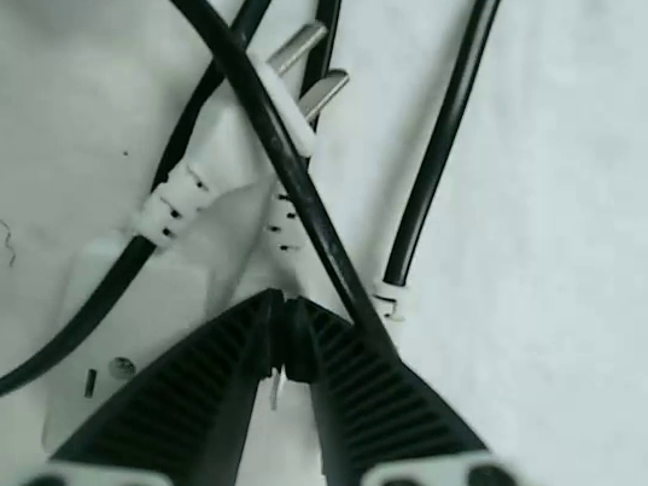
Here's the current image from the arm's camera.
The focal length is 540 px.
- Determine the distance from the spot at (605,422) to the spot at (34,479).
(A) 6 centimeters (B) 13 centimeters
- (B) 13 centimeters
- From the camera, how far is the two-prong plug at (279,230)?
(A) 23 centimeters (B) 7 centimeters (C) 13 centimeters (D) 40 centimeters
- (C) 13 centimeters
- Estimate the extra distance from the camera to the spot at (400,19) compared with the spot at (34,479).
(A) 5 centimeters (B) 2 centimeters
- (A) 5 centimeters
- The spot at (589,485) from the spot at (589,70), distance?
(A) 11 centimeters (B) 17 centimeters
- (A) 11 centimeters
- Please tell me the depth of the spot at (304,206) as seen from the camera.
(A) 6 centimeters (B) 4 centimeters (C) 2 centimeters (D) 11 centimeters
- (D) 11 centimeters
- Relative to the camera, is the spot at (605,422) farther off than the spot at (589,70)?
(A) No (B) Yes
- (B) Yes
